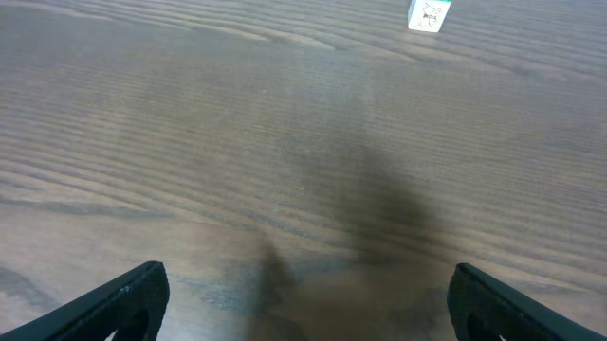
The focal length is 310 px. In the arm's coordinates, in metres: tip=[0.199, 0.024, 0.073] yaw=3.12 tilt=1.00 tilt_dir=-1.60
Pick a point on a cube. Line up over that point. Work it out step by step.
Cube: at (420, 18)
Where the gripper would land: (300, 313)
Offset right in the picture ≈ 0.109 m
Offset up in the picture ≈ 0.252 m
Picture right, in the arm's axes = (cos(yaw), sin(yaw)) = (cos(3.12), sin(3.12)) = (-1.000, 0.022)
Picture up, in the arm's axes = (-sin(yaw), cos(yaw)) = (-0.022, -1.000)
Move = offset right × picture right + offset up × picture up = 0.109 × (-1.000, 0.022) + 0.252 × (-0.022, -1.000) = (-0.115, -0.250) m
New position = tip + move = (0.199, 0.024) + (-0.115, -0.250) = (0.084, -0.226) m
Length of the move = √((-0.115)² + (-0.250)²) = 0.275 m
Already lined up (within 0.02 m)? 0.275 ≥ 0.02, so no
